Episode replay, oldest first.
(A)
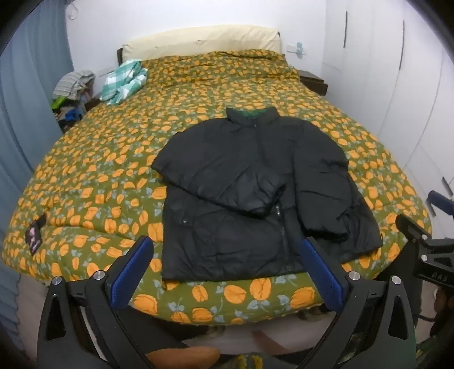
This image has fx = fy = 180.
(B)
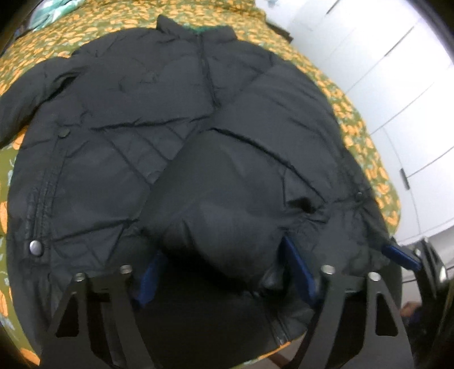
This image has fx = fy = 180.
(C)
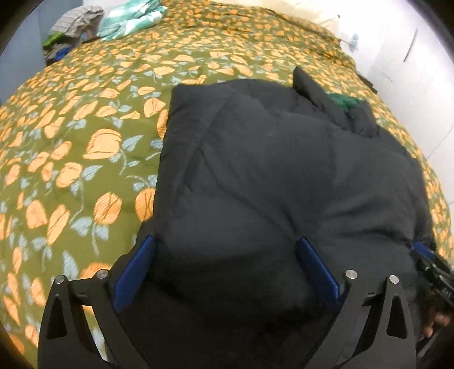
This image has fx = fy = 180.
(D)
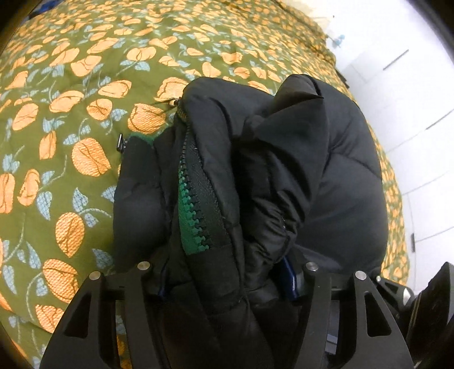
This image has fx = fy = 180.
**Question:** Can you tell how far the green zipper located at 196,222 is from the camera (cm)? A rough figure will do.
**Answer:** 7 centimetres.

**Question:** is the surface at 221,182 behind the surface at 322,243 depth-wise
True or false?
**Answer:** False

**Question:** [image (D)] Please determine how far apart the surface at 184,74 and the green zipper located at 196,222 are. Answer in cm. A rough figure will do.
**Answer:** Straight line: 18 centimetres.

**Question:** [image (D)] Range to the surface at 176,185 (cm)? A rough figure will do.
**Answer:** I'd say 11 centimetres.

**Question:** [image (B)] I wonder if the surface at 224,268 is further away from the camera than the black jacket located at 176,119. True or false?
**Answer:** False

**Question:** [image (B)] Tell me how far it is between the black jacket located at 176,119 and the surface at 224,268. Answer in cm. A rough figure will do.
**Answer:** Close to 14 centimetres.

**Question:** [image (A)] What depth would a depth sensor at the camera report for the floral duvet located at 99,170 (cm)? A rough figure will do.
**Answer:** Roughly 48 centimetres from the viewpoint.

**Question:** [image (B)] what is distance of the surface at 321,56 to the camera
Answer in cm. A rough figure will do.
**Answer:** Around 107 centimetres.

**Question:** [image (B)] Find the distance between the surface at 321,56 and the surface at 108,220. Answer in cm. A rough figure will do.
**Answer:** Around 186 centimetres.

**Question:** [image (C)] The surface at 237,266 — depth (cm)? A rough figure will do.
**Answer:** It's roughly 10 centimetres from the lens.

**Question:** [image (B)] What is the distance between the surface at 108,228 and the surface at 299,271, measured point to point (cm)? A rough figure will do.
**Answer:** I get 12 centimetres.

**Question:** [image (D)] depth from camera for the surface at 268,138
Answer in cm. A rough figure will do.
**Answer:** Roughly 9 centimetres from the viewpoint.

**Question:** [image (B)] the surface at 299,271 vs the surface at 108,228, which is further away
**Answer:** The farther one is the surface at 108,228.

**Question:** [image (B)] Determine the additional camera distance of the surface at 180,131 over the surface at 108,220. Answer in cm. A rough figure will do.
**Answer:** It's 5 centimetres deeper.

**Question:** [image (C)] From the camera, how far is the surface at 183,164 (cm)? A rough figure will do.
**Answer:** About 12 centimetres.

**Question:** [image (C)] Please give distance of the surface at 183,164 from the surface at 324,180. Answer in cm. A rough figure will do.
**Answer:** It comes to 11 centimetres.

